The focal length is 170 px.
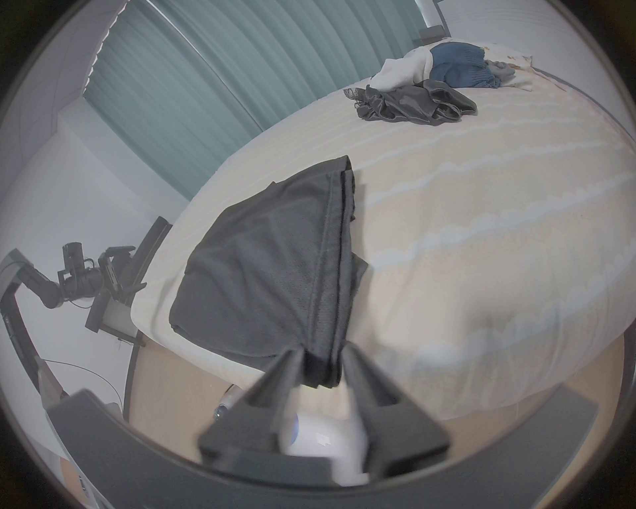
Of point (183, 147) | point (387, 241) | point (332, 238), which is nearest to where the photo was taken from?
point (387, 241)

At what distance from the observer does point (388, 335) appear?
98mm

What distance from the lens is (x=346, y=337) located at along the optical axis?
115 millimetres

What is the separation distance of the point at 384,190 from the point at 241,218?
22.2 centimetres

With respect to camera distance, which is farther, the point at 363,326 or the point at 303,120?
the point at 303,120

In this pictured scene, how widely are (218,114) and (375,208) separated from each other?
1961 mm

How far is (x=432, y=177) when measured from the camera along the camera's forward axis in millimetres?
144

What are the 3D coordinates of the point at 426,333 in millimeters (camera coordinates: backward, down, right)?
(-87, 47, 66)

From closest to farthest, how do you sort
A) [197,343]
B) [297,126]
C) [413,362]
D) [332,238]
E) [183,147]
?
[413,362]
[332,238]
[197,343]
[297,126]
[183,147]

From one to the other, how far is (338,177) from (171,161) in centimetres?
251.7

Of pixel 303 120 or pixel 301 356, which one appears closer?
pixel 301 356

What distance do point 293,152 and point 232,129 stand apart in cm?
160.3

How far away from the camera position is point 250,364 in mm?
151

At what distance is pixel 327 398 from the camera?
101mm

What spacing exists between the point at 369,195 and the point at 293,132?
1.819 feet

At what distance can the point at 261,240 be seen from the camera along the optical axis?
7.96 inches

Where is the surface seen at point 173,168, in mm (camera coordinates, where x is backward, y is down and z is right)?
(-1634, -1102, -1830)

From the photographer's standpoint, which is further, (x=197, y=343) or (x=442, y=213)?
(x=197, y=343)

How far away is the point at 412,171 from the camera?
0.162 metres

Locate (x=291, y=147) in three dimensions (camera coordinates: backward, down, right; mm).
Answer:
(-422, -293, -72)

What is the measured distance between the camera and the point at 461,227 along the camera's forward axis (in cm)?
10.6

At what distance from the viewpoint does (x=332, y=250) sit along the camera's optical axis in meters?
0.152

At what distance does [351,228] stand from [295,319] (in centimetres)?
9.9
